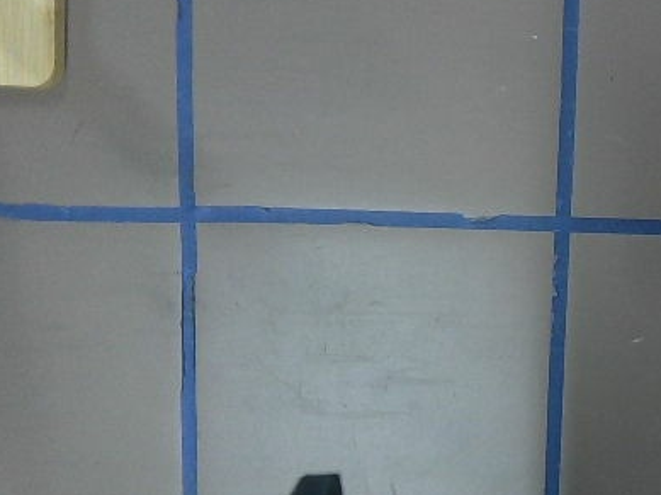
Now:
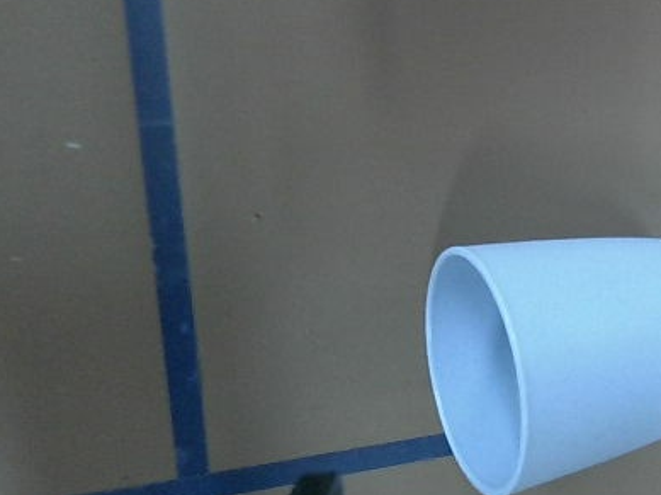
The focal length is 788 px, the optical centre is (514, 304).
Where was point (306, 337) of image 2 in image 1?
[629, 150]
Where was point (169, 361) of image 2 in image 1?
[561, 152]
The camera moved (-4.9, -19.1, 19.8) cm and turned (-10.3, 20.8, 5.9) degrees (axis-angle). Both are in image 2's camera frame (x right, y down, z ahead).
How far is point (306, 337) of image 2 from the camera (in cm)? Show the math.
Same point in image 1: (629, 150)
Lens distortion: small
With the camera's turn undone = (629, 150) rotated by (10.3, -20.8, -5.9) degrees = (312, -6)
Shift in y = -6 - 337 = -343 px
Pixels from centre = -6 - 304 = -310 px
Depth = (focal length × move down - pixels from centre × move ahead) / shift = (788 × (-19.1) - (-310) × 19.8) / (-343) = (-15050.8 - (-6138)) / (-343) = -8912.8 / (-343) = 26.0 cm
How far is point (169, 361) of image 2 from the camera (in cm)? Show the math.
Same point in image 1: (561, 152)
Lens distortion: small
With the camera's turn undone = (561, 152) rotated by (10.3, -20.8, -5.9) degrees = (235, -4)
Shift in y = -4 - 361 = -365 px
Pixels from centre = -4 - 304 = -308 px
Depth = (focal length × move down - pixels from centre × move ahead) / shift = (788 × (-19.1) - (-308) × 19.8) / (-365) = (-15050.8 - (-6098.4)) / (-365) = -8952.4 / (-365) = 24.5 cm
